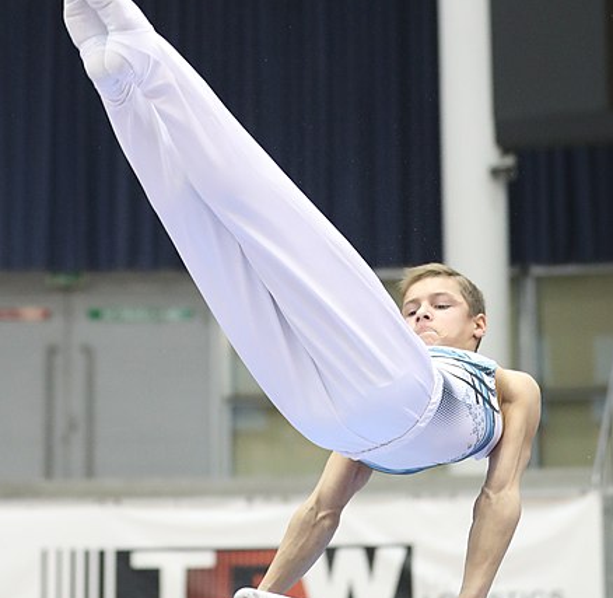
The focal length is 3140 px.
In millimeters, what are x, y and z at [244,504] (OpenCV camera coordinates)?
(-344, 1135, 17321)

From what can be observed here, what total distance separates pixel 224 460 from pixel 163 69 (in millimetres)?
18628

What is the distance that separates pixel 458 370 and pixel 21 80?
18.5 m

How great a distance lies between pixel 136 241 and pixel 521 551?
34.5 feet

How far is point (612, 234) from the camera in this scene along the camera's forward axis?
26363 mm

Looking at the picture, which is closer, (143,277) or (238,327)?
(238,327)

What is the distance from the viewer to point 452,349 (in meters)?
9.41

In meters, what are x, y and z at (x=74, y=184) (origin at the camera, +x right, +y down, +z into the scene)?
(-1.99, -0.99, 27.05)

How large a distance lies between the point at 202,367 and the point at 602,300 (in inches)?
137

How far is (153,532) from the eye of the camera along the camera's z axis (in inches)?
684

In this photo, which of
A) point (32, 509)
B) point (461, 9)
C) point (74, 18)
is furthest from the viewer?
point (461, 9)

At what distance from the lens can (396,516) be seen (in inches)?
675

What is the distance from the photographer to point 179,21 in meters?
27.4

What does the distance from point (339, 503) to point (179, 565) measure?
792cm

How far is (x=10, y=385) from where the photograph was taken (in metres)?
26.9

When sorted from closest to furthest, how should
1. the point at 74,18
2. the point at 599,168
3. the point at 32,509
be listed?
the point at 74,18 → the point at 32,509 → the point at 599,168

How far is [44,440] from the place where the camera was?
26.7 meters

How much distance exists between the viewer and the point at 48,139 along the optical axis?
1065 inches

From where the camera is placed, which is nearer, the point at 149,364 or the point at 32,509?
the point at 32,509

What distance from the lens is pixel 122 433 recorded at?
26.7 metres

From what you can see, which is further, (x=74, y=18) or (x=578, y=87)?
(x=578, y=87)

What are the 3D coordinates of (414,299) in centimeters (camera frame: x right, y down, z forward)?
(33, 0, 968)

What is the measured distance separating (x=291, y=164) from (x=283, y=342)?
1840 centimetres
